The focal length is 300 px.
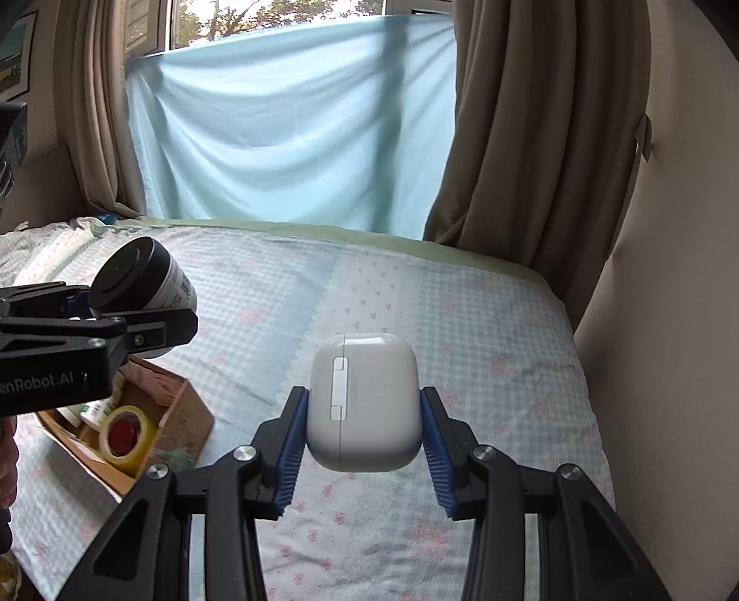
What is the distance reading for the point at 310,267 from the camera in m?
0.557

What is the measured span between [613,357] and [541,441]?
0.342 meters

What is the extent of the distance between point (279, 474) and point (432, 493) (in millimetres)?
278

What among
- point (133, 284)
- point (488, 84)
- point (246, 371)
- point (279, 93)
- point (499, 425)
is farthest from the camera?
point (279, 93)

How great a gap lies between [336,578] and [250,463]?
0.262 metres

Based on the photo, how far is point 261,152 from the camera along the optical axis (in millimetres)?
799

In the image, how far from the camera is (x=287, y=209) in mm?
894

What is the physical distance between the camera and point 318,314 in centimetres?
46.7

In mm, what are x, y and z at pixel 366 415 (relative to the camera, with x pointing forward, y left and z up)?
(94, 1, -37)

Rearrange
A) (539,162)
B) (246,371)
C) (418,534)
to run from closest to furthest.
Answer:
(418,534), (246,371), (539,162)

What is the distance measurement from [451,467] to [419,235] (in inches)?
33.31

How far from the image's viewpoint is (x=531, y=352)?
417mm

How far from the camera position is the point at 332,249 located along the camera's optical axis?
1.977ft

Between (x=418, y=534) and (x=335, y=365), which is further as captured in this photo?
(x=418, y=534)

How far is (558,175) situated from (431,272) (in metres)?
0.362

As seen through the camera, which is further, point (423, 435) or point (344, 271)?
point (344, 271)

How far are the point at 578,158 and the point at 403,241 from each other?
17.53 inches

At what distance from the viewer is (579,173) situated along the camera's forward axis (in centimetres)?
49.4

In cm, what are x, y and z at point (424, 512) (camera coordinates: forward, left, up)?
(25.6, -5.9, -22.0)

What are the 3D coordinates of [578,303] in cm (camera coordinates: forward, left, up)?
(60.1, -50.1, 0.0)

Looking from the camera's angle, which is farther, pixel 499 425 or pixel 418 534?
pixel 499 425

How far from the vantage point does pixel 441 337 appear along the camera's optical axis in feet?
1.445

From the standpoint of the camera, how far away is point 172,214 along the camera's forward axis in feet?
3.287
